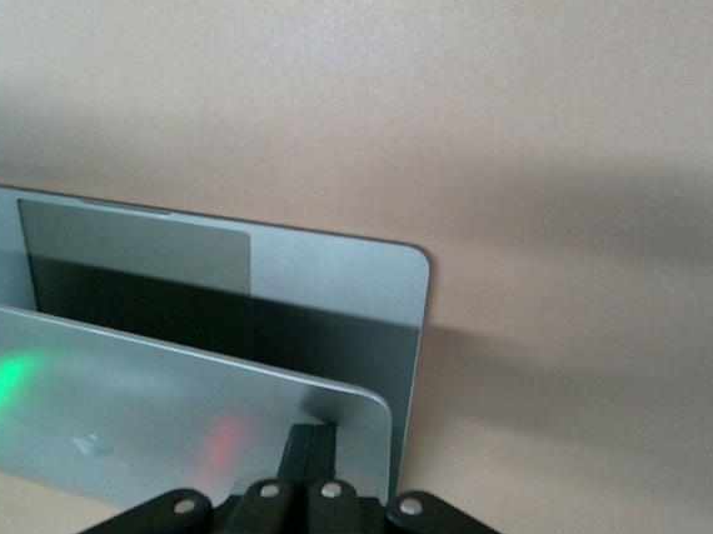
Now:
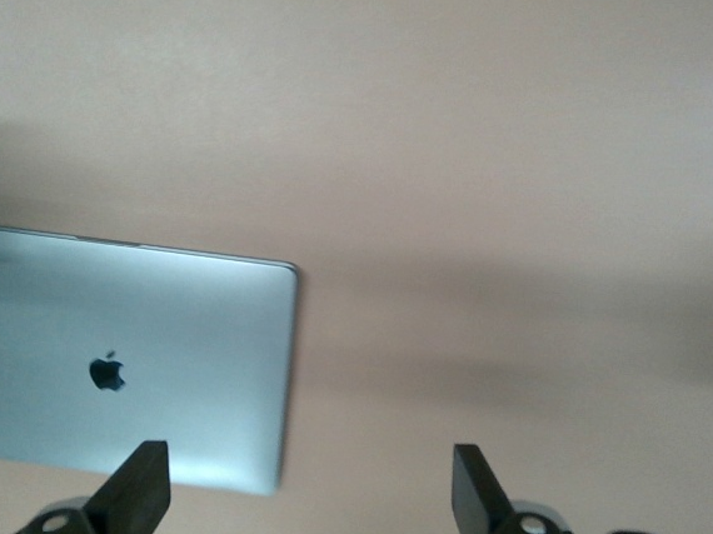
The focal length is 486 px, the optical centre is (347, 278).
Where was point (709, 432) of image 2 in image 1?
out of view
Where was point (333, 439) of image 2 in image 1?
hidden
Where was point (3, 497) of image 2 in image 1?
[48, 519]
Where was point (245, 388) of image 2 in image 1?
hidden
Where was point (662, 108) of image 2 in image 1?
out of view
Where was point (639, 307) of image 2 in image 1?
out of view
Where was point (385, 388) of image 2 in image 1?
[574, 462]
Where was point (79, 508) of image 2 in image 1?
on the gripper
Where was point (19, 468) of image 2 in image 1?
[60, 491]
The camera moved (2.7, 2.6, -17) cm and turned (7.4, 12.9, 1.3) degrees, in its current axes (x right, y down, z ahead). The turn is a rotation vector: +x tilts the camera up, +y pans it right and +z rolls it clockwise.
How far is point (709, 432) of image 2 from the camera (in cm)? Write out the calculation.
Match in image 1: out of view, so can't triangulate
Depth by eye ≈ 41.1 cm
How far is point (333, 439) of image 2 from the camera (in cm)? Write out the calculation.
Match in image 1: hidden, so can't triangulate
Depth by eye ≈ 42.4 cm
